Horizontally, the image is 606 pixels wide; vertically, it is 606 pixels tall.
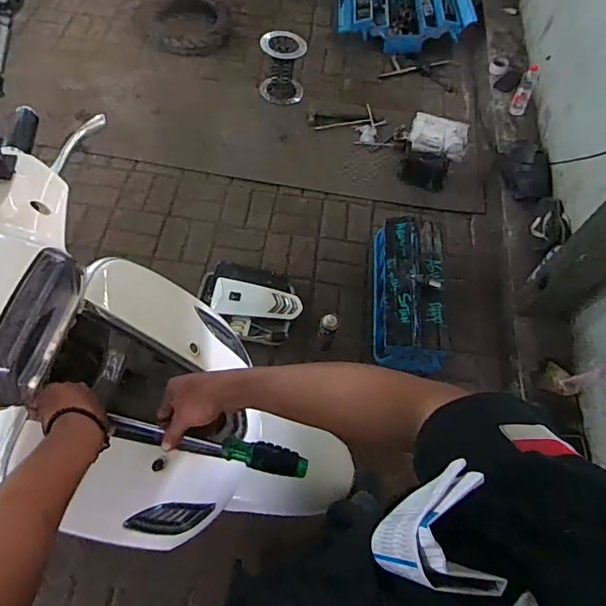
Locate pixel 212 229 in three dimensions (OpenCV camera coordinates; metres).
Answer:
(-0.377, -0.308, 1.921)

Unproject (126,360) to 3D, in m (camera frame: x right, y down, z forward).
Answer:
(-0.258, 0.084, 0.672)

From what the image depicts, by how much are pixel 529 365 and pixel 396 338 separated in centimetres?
50.0

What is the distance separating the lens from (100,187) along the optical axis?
1979 mm

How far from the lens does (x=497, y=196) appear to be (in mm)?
1931

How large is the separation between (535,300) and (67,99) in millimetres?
2262

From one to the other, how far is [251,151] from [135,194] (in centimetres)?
61.5

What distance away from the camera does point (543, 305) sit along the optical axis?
1553 millimetres

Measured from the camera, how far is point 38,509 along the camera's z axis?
0.39 metres

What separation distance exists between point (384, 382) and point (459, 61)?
2.53 meters

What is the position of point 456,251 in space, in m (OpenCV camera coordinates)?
(0.658, -0.222, 1.972)

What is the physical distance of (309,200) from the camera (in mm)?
2023

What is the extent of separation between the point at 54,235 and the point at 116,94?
2.04m

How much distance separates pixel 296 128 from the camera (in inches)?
88.50

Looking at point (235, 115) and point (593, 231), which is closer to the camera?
point (593, 231)

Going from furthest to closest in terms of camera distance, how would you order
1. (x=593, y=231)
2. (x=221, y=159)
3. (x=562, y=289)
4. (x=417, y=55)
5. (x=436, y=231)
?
(x=417, y=55) > (x=221, y=159) > (x=436, y=231) > (x=562, y=289) > (x=593, y=231)

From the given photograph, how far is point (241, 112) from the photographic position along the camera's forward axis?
230.9 cm

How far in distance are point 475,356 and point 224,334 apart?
3.681ft

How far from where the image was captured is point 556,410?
56.73 inches

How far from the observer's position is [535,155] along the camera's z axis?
1.90 meters

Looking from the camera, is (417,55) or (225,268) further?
(417,55)

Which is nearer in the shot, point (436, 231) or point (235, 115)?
point (436, 231)

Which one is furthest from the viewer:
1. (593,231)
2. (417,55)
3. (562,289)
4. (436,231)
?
(417,55)
